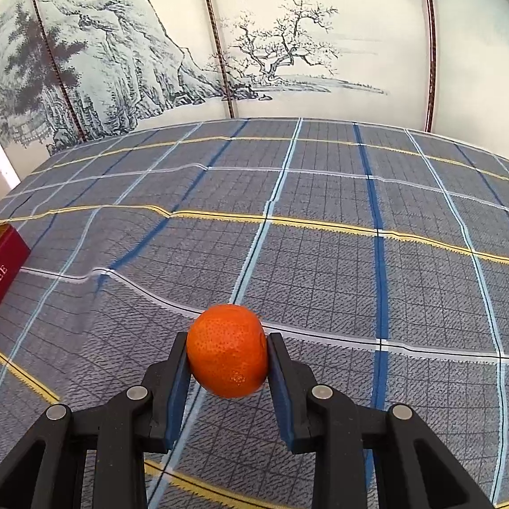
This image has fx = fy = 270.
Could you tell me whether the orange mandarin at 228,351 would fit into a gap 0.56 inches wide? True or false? false
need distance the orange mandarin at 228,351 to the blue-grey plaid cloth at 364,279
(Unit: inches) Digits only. 5.4
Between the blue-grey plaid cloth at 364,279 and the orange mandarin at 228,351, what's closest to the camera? orange mandarin
